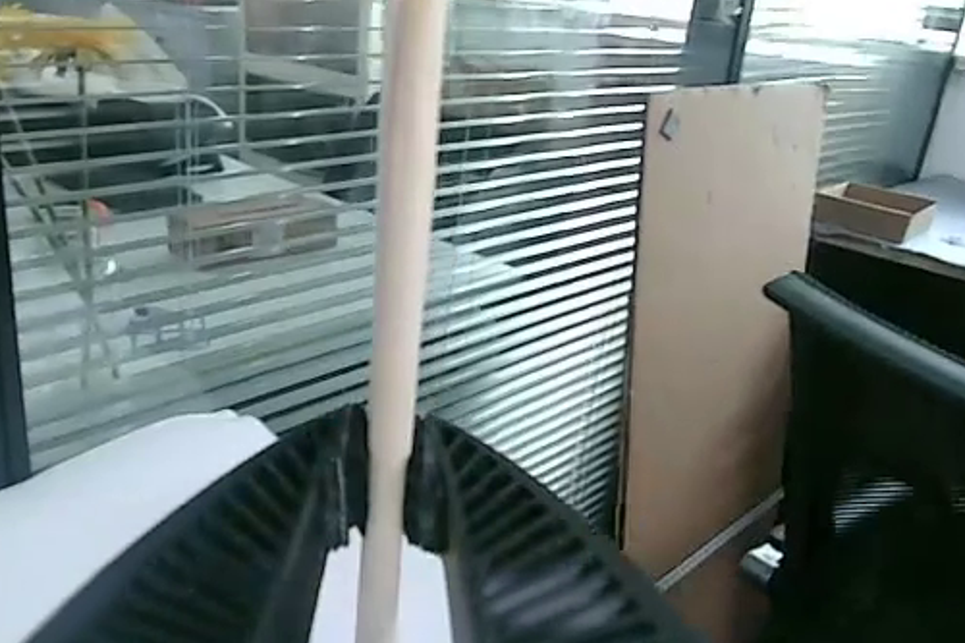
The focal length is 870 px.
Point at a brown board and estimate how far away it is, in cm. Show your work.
Pixel: (732, 151)
Edges: (691, 553), (738, 86)
Size in the image = √((738 − 691)² + (553 − 86)²) = 469 px
True size ≈ 66.1 cm
Distance from the camera = focal length × true size / size in the image = 870 × 66.1 / 469 = 122.6 cm
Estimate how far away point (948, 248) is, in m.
1.36
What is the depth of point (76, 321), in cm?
65.8
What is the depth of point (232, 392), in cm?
78.3
